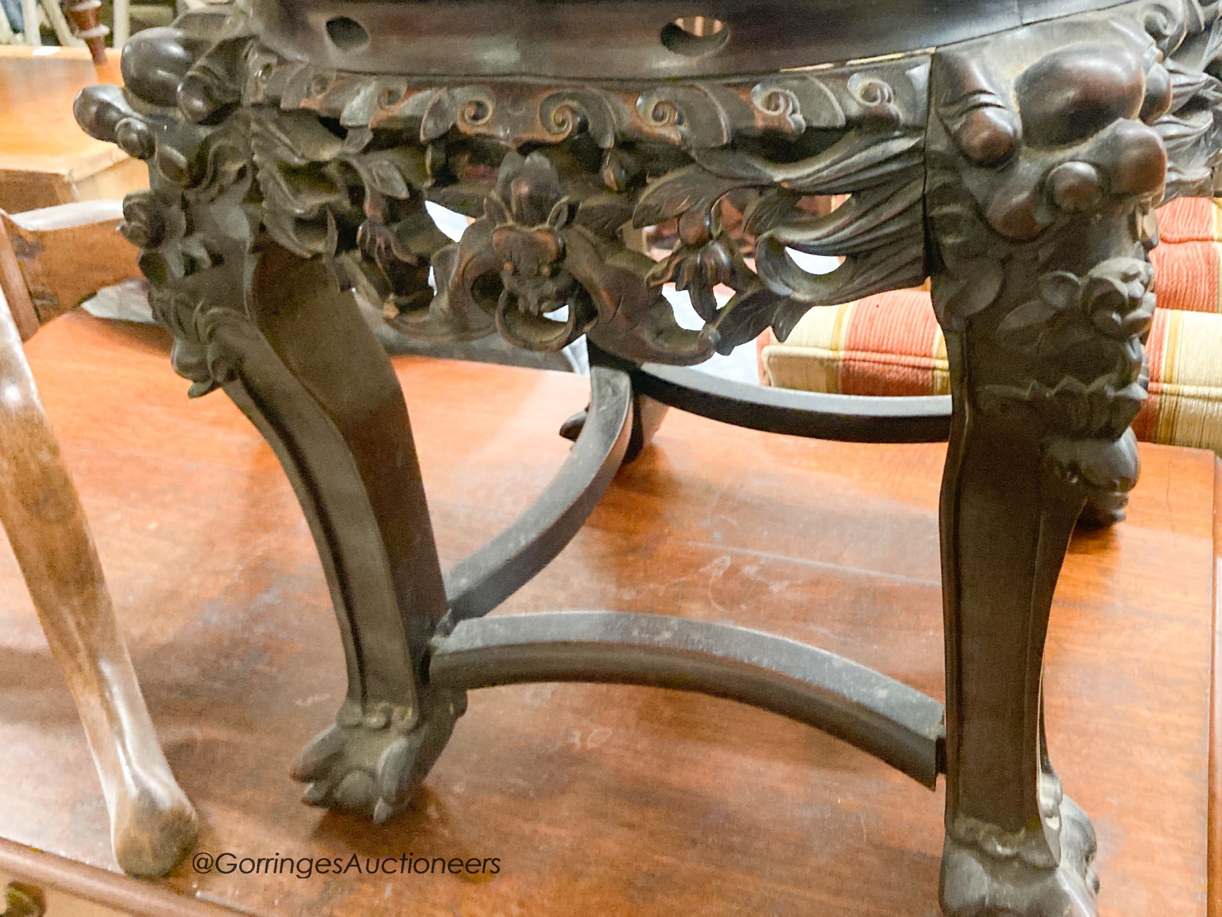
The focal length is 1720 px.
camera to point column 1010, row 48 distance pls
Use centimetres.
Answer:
49.8 cm
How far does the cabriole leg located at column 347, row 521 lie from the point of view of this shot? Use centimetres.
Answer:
68.2 cm
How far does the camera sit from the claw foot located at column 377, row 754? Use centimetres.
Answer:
71.8 cm
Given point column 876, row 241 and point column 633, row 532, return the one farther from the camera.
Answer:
Point column 633, row 532
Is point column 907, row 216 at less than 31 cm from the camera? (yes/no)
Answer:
No
